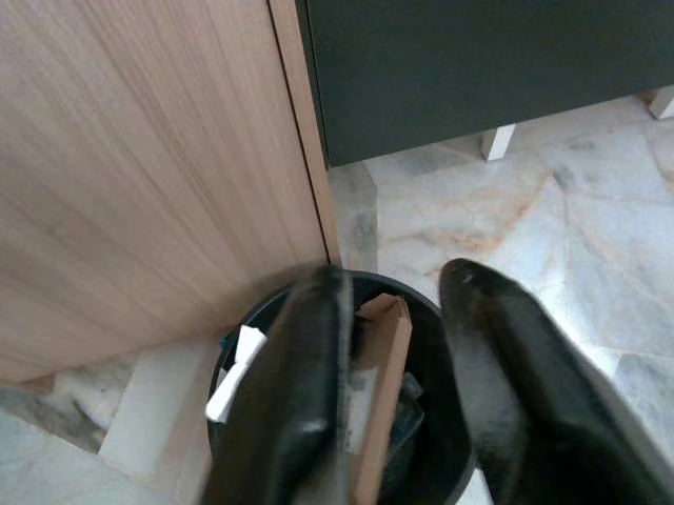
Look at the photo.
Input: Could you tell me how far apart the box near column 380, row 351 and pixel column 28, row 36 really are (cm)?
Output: 43.2 cm
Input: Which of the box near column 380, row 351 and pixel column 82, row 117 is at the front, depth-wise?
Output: Pixel column 82, row 117
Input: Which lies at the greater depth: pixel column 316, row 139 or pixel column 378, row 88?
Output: Pixel column 378, row 88
